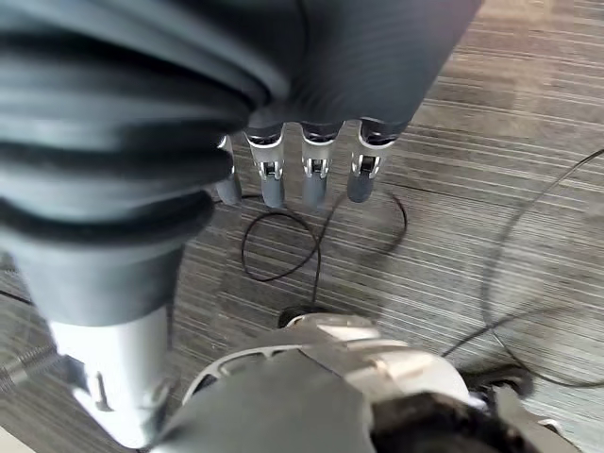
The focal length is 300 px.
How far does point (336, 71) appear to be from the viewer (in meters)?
0.073

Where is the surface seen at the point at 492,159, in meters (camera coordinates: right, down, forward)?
(0.393, -0.159, 0.571)

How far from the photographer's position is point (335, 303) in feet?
2.157

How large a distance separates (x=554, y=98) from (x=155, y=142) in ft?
2.465

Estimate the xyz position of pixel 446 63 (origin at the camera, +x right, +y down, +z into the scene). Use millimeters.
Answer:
(318, -354, 592)

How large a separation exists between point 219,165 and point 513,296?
678 millimetres

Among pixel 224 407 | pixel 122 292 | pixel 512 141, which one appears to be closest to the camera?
pixel 122 292

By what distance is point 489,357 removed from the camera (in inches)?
22.55

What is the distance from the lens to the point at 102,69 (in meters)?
0.039

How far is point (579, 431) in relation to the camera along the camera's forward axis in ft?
1.751

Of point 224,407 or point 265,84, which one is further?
point 224,407

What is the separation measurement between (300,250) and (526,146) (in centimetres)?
47.6

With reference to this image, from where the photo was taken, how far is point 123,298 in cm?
6.3

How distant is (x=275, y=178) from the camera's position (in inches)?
7.24

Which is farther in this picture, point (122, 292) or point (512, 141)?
point (512, 141)

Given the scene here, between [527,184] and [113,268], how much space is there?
0.702 m

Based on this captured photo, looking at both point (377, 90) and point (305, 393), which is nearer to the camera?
point (377, 90)

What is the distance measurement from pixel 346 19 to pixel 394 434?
16.4 centimetres

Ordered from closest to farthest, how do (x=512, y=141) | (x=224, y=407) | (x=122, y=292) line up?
1. (x=122, y=292)
2. (x=224, y=407)
3. (x=512, y=141)

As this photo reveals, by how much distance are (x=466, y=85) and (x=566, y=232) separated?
0.331 m

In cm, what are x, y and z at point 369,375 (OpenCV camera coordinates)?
(5.0, 8.0, 18.0)

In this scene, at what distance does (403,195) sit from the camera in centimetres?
61.4

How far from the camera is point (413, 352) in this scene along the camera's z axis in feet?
0.768
